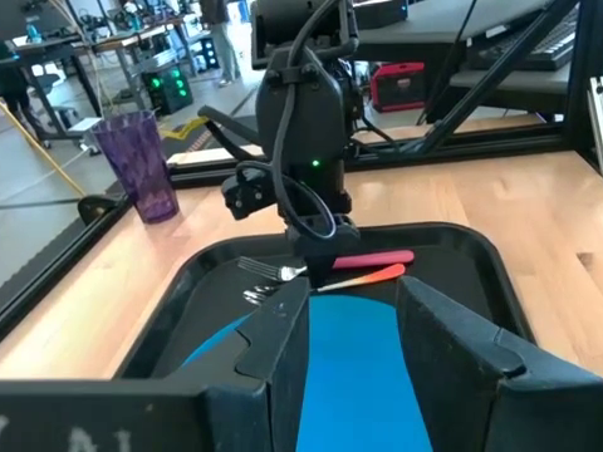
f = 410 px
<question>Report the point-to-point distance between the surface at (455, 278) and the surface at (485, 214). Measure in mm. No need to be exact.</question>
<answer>Straight line: 133 millimetres.</answer>
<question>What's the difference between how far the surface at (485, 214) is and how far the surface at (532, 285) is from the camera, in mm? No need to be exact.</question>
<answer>Roughly 117 millimetres.</answer>
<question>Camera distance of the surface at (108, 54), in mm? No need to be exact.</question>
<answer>About 4751 millimetres.</answer>
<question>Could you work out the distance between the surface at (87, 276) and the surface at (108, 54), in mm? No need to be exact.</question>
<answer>My estimate is 5051 millimetres.</answer>
